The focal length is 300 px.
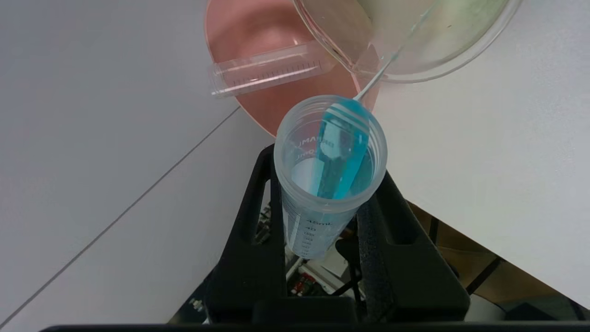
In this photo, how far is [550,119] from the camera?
0.649 feet

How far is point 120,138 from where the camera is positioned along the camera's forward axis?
12.10 inches

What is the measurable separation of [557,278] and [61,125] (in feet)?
1.61

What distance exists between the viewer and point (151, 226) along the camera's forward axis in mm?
426

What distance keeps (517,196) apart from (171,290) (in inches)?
23.15

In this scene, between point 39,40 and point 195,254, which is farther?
point 195,254

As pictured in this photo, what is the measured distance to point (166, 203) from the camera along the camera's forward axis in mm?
428

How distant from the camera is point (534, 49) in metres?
0.18

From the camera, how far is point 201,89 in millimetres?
367

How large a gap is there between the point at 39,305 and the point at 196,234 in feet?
0.81

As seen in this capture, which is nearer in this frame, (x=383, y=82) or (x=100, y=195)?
(x=383, y=82)

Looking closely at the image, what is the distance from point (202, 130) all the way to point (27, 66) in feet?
0.69

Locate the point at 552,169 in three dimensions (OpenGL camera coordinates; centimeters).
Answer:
(19.6, -0.5, -22.1)

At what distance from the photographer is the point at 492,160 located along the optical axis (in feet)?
0.82

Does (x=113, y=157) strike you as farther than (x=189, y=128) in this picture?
No

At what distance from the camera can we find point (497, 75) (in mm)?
199

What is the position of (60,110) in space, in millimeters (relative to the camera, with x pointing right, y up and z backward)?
(-192, 44, -244)

